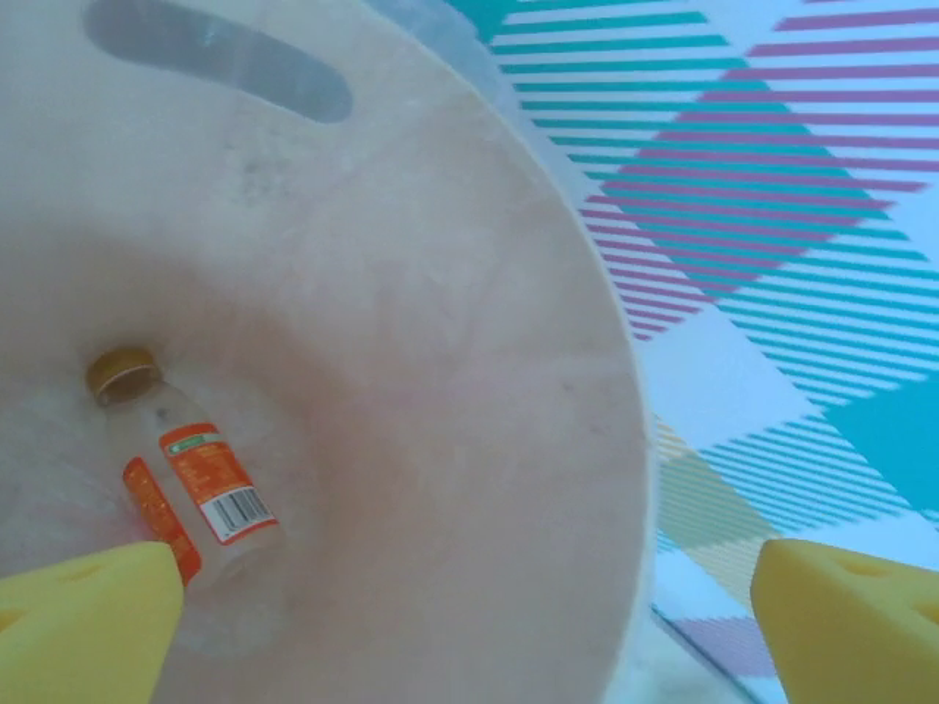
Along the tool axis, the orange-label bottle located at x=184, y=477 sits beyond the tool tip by 0.195 metres.
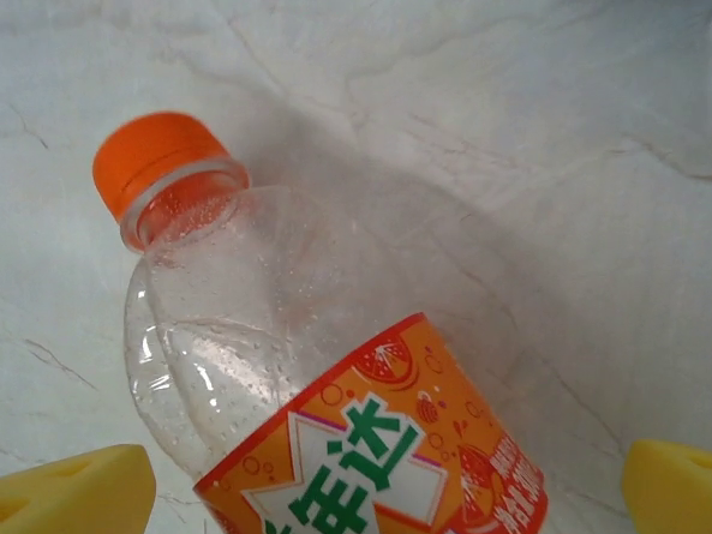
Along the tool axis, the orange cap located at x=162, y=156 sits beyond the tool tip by 0.033 metres.
